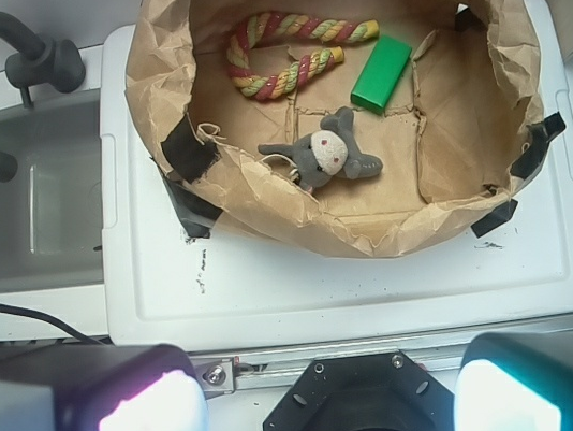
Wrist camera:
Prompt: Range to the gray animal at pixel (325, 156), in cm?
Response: Roughly 25.1 centimeters.

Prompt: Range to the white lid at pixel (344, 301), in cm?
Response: Roughly 28.2 centimeters.

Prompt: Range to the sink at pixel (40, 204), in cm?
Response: Roughly 32.4 centimeters.

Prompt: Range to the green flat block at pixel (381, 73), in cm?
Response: Roughly 28.5 centimeters.

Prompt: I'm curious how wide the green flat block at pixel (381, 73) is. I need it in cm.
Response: Close to 3.0 centimeters.

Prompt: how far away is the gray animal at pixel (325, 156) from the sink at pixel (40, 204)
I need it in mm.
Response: They're about 284 millimeters apart.

